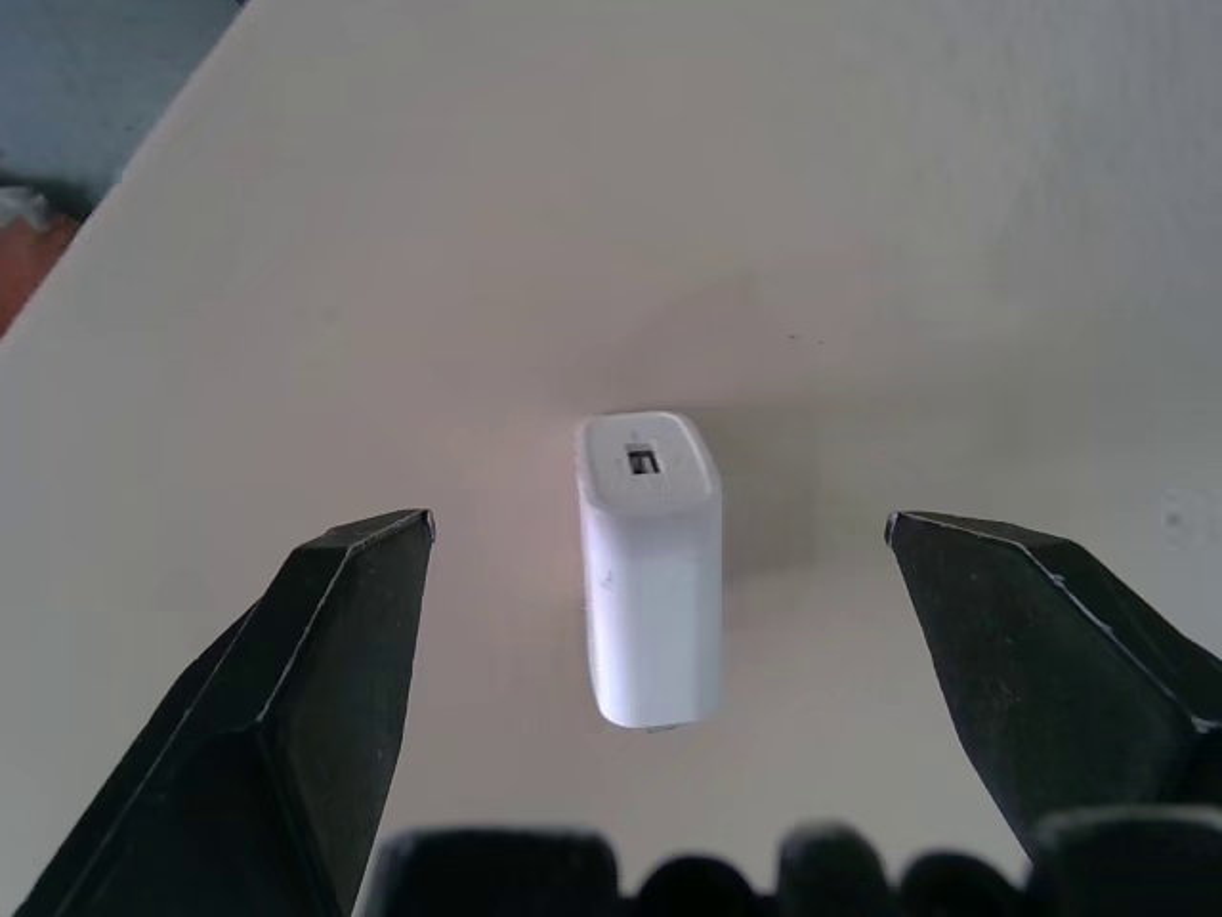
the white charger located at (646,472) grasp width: 0.021 meters
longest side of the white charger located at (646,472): 0.054 meters
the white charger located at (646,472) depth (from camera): 0.120 meters
